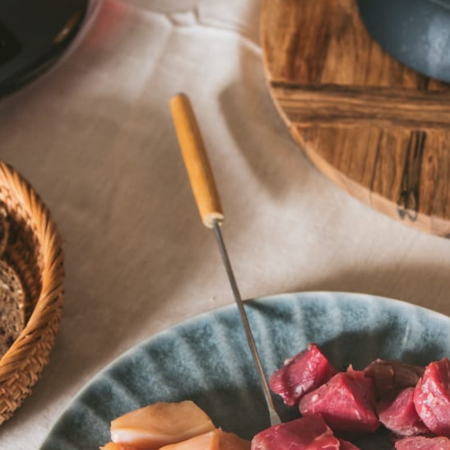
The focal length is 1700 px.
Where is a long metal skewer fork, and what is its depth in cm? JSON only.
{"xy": [213, 215], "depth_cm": 95.2}
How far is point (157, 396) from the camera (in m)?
0.908
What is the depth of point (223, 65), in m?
1.093
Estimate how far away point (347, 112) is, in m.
1.029
